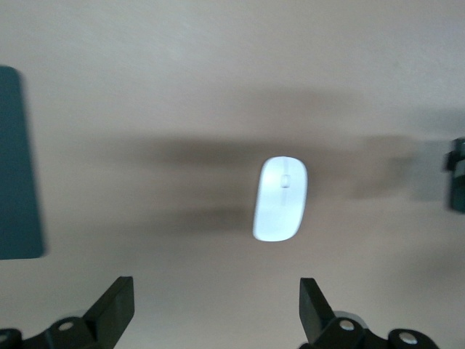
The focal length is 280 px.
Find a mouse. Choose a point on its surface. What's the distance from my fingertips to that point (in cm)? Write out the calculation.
Where the fingertips would meet: at (217, 284), depth ~ 16.4 cm
Mouse: at (281, 195), depth ~ 33.6 cm
Ahead = object depth - fingertip depth = 33.6 - 16.4 = 17.2 cm
Right of the fingertips ~ 6.6 cm
Down from the fingertips ~ -4.1 cm
Distance = sqrt(ahead**2 + right**2 + down**2) = sqrt(17.2**2 + 6.6**2 + (-4.1)**2) = 18.9 cm
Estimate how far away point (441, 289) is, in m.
0.471
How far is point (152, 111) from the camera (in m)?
0.301
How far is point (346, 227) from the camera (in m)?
0.394
